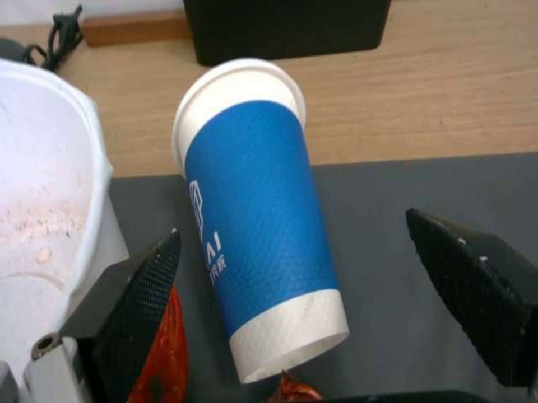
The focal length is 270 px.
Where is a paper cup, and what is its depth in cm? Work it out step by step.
Pixel: (240, 149)
Opposite edges: (198, 229), (319, 206)
Apparent size = sqrt((319 - 198)**2 + (229 - 206)**2) = 123 px
Actual size ~ 6.7 cm
Distance from the camera = focal length * actual size / apparent size = 270 * 6.7 / 123 = 14.7 cm
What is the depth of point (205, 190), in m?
0.147
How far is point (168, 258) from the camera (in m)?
0.107
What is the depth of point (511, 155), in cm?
24.5
